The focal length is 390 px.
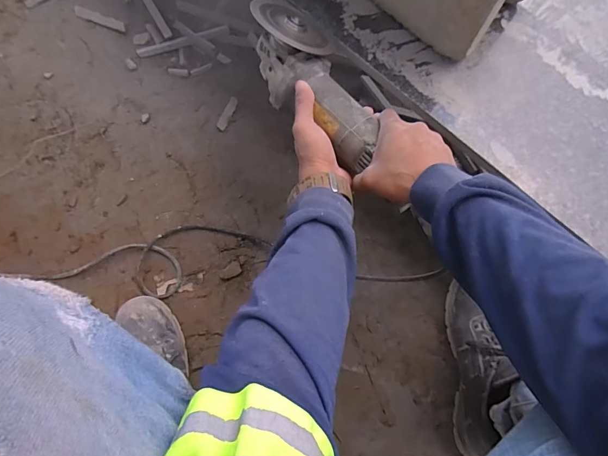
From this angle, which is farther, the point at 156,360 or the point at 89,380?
the point at 156,360

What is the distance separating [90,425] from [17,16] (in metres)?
0.915

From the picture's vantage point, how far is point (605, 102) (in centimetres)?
46.6

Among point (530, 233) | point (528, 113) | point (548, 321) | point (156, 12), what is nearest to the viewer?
point (548, 321)

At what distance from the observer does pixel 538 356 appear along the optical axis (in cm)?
26.5

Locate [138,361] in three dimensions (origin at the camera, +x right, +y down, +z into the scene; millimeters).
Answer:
(-109, 88, 256)

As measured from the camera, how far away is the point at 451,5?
1.334 ft

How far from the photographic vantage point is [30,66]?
0.750 metres

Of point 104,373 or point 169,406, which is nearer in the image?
point 104,373

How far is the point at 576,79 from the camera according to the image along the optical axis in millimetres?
472

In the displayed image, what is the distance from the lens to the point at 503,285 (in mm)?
291

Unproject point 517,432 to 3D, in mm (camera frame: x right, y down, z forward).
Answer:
(170, 163, 313)

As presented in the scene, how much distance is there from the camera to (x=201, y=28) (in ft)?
2.516

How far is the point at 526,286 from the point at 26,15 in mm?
985

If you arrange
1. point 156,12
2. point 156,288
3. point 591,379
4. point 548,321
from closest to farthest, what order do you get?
1. point 591,379
2. point 548,321
3. point 156,288
4. point 156,12

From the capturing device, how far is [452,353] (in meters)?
0.633

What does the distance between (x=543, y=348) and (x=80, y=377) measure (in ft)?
0.921

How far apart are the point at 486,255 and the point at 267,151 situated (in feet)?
1.610

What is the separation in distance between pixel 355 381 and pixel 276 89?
0.455m

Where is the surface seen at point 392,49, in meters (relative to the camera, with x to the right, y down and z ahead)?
(0.108, -0.216, 0.477)

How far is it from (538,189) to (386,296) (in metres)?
0.308

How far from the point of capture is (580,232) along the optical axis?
432mm

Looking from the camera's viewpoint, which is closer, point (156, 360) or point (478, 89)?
point (156, 360)
